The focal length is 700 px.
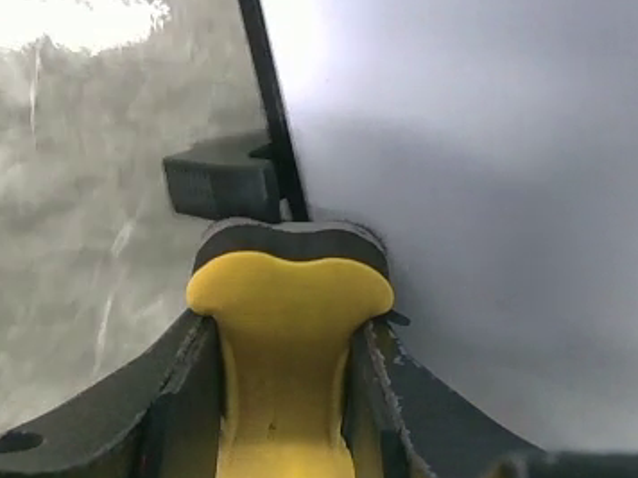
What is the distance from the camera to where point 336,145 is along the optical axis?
15.0cm

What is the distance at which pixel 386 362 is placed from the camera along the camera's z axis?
10.9 centimetres

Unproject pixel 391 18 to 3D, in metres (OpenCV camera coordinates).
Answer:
(0.015, -0.046, 0.145)

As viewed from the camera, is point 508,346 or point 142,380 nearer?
point 142,380

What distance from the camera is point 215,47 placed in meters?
0.15

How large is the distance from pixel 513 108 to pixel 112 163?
0.09 meters

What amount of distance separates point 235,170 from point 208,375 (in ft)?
0.17

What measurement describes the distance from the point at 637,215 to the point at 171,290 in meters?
0.12

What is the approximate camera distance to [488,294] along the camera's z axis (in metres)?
0.16

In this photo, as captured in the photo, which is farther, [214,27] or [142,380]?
[214,27]

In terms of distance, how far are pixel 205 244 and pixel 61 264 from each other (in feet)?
0.22

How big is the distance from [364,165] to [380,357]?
0.174 feet

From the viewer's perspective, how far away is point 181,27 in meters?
0.15

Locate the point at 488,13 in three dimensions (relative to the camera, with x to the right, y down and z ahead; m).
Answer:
(0.035, -0.046, 0.143)

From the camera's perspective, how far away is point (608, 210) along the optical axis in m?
0.15

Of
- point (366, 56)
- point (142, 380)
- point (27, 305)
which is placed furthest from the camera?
point (27, 305)

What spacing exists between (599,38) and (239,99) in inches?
3.09

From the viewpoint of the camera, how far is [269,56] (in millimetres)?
152

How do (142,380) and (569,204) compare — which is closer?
(142,380)

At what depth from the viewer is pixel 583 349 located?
0.16m

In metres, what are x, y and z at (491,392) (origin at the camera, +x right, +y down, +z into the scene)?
(0.041, 0.037, 0.168)

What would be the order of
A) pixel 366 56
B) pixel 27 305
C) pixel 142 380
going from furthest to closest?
pixel 27 305
pixel 366 56
pixel 142 380

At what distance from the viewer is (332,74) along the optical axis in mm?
148
